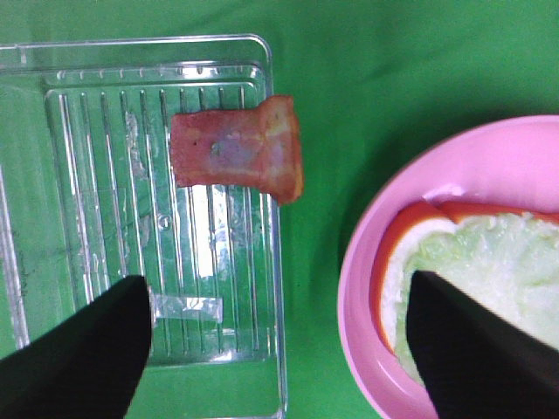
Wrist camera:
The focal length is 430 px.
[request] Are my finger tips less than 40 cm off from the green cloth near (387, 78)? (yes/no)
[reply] yes
